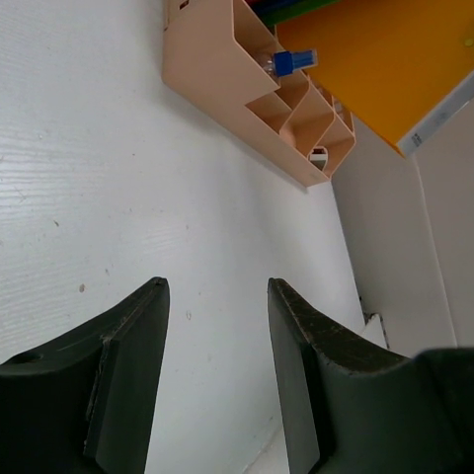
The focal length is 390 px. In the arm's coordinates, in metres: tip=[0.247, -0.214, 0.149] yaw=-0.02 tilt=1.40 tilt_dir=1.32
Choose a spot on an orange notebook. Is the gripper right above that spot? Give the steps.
Orange notebook: at (404, 63)
Spot straight below the gripper: (29, 326)
Gap right in the picture ≈ 0.217 m
Gap up in the picture ≈ 0.264 m
Picture right, in the arm's axes = (cos(yaw), sin(yaw)) = (cos(-0.02), sin(-0.02)) = (1.000, -0.020)
Picture up, in the arm's axes = (-sin(yaw), cos(yaw)) = (0.020, 1.000)
Move = gap right × picture right + gap up × picture up = 0.217 × (1.000, -0.020) + 0.264 × (0.020, 1.000) = (0.222, 0.260) m
Goal = tip + move = (0.247, -0.214) + (0.222, 0.260) = (0.469, 0.046) m
Length of the move = √(0.222² + 0.260²) = 0.342 m
Lined up (within 0.02 m)? 0.342 ≥ 0.02, so no
